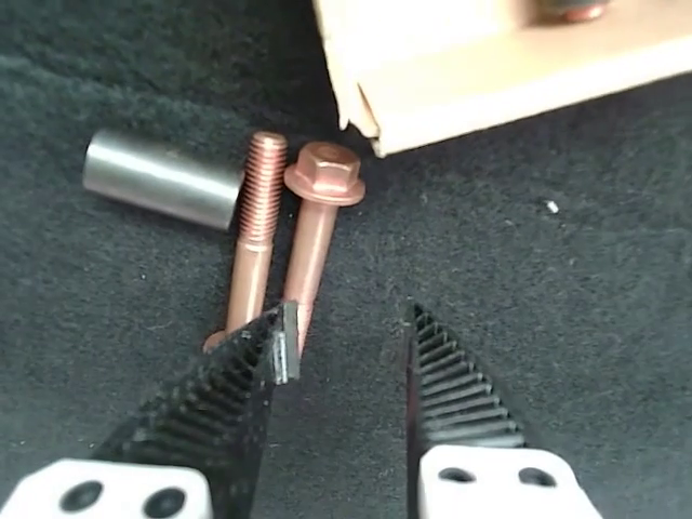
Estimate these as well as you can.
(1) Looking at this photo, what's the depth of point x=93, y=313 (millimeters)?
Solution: Around 144 millimeters
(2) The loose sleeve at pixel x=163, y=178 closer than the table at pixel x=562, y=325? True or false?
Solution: True
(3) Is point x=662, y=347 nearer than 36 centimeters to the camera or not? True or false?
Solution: True
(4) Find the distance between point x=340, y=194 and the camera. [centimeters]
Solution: Around 12.4 centimeters
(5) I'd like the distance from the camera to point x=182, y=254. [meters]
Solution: Around 0.136 meters
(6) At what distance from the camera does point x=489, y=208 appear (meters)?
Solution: Around 0.130 meters
